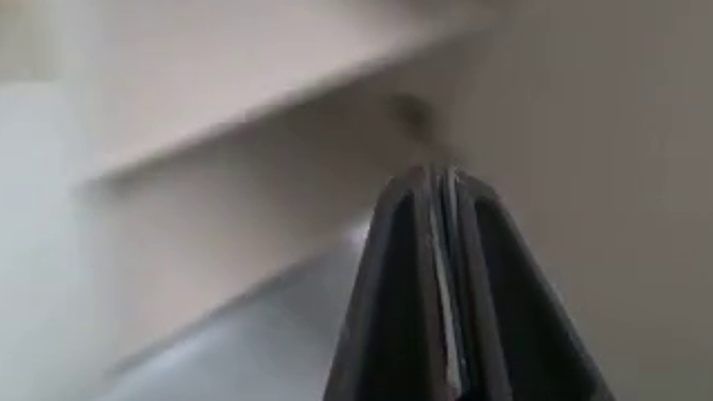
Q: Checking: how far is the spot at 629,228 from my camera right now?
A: 62.3 centimetres.
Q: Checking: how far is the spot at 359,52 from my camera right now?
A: 54.0 centimetres.
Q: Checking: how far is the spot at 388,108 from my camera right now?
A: 76.9 centimetres.
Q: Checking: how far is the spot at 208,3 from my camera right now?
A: 52.9 centimetres.
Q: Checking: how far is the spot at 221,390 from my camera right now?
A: 75.9 centimetres.
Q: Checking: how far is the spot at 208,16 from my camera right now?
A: 52.0 centimetres.
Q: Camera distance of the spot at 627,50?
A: 54.3 centimetres.
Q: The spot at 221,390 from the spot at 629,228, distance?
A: 43.8 centimetres.
